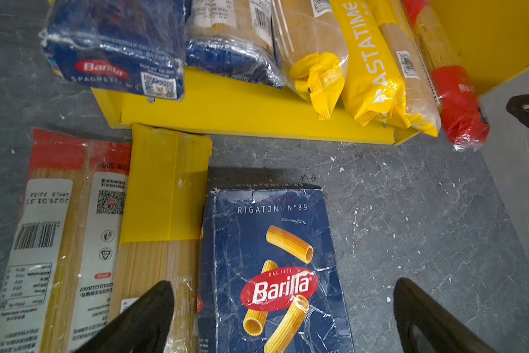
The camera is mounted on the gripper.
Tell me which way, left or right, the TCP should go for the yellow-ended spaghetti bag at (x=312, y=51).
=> Right.
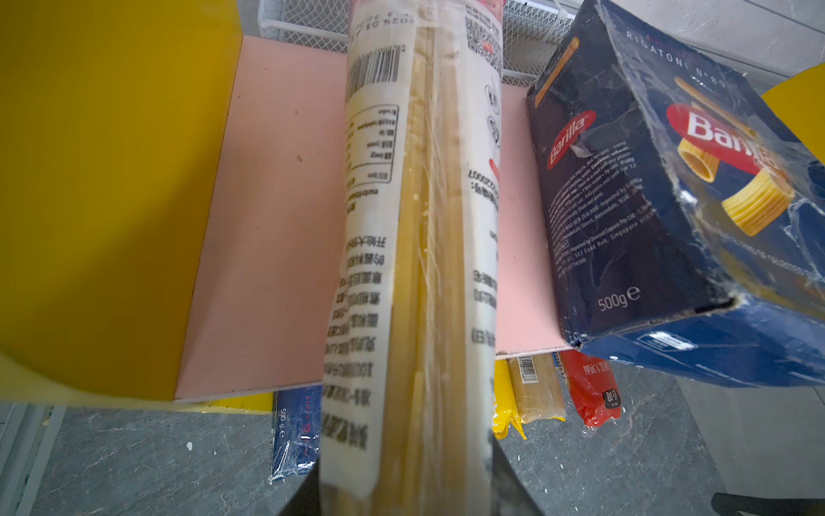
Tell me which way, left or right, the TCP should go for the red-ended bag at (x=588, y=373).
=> Right.
